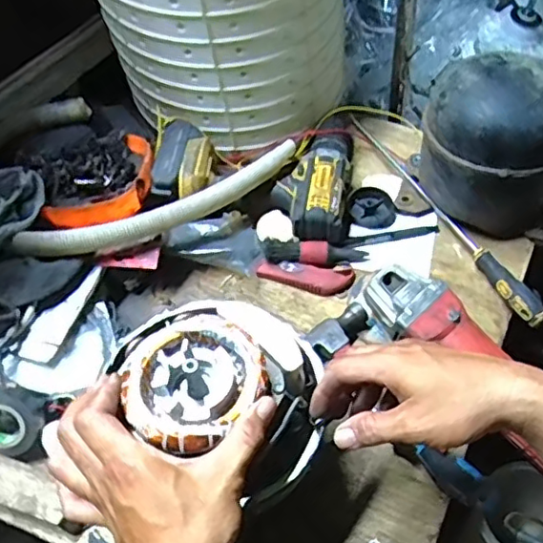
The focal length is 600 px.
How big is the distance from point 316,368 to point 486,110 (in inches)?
12.39

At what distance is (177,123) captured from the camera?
757mm

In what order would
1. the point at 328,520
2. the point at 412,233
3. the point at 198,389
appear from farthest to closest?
1. the point at 412,233
2. the point at 328,520
3. the point at 198,389

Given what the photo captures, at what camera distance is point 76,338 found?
627 millimetres

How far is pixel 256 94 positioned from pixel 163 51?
108mm

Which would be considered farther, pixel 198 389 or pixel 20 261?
pixel 20 261

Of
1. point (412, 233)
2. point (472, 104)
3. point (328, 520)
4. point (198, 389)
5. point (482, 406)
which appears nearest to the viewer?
point (482, 406)

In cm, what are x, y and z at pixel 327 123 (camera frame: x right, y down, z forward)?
(7.7, -18.9, 80.8)

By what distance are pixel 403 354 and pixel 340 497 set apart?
0.206m

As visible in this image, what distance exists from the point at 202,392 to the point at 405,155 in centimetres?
49.5

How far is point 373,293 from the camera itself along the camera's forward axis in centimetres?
59.6

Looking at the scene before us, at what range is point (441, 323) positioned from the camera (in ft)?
1.795

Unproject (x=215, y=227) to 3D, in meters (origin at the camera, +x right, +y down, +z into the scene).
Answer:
(-0.062, -0.048, 0.717)

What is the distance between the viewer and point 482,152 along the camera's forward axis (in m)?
0.598

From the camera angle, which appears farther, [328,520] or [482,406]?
[328,520]

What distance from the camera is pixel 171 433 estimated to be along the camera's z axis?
39.6cm

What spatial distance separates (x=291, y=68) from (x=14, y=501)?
536 mm

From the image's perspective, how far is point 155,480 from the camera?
0.362m

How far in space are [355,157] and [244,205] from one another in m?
0.199

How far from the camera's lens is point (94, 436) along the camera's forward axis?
37.9cm

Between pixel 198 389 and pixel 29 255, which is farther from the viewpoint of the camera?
pixel 29 255

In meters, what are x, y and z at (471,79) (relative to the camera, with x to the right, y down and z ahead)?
(0.201, -0.189, 0.607)

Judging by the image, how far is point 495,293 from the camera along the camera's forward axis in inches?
25.66
